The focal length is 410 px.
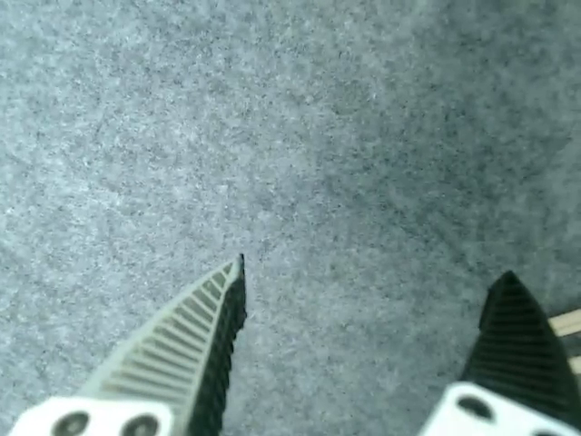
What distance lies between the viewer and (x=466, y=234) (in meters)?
0.180

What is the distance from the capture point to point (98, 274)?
0.609ft

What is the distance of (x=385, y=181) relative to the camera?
0.172 metres

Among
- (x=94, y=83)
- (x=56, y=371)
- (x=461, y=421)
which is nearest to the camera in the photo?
(x=461, y=421)

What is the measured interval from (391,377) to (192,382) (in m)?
0.146

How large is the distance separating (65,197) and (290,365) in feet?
0.419

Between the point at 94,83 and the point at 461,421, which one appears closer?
the point at 461,421

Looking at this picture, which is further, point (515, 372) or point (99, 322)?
point (99, 322)

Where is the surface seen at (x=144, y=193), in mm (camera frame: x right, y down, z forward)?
(-61, -12, 173)

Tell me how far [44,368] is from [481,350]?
0.203 metres

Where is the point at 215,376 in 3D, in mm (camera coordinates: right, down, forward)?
(-16, 35, 92)

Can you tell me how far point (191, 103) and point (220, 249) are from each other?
63 mm

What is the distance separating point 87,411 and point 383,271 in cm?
13.7

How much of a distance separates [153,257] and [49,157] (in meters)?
0.059

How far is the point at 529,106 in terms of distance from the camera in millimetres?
163

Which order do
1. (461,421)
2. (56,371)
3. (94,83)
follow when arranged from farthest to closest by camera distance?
(56,371) → (94,83) → (461,421)

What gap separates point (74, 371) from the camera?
0.203 metres

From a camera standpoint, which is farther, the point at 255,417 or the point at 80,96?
the point at 255,417

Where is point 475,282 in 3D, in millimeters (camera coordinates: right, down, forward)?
(84, 28, 187)

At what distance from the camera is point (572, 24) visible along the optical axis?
0.504 ft

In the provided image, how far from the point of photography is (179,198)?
17.4 centimetres

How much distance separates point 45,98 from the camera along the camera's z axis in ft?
0.530

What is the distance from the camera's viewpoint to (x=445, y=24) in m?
0.154
